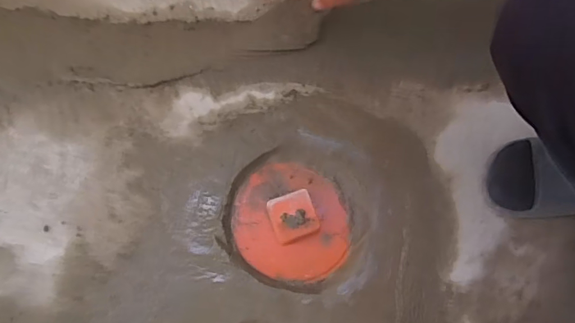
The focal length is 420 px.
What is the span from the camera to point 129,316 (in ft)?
1.71

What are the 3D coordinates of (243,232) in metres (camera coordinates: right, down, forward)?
(-0.058, 0.095, 0.558)

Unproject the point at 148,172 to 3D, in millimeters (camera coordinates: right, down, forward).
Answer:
(-188, 15, 568)

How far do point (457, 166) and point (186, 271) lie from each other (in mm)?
394

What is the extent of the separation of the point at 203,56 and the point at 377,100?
0.26m

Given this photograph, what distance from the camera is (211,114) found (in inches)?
23.34

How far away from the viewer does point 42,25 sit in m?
0.62

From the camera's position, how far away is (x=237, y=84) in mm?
607

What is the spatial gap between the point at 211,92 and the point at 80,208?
235 millimetres

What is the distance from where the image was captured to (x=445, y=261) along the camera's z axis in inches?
21.68

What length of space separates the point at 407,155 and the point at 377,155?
42 millimetres

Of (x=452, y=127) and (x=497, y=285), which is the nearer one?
(x=497, y=285)

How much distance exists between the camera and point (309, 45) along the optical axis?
61.8 centimetres

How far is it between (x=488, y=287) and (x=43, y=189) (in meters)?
0.60

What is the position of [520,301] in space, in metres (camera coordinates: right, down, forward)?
(0.302, 0.183, 0.545)

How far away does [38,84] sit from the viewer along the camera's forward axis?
0.59 meters

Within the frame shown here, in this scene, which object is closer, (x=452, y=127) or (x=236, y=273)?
(x=236, y=273)

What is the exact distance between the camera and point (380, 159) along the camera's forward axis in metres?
0.58

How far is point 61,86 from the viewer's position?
59.2 cm

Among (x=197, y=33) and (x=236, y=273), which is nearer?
(x=236, y=273)

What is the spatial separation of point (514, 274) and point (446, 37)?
35.4 cm
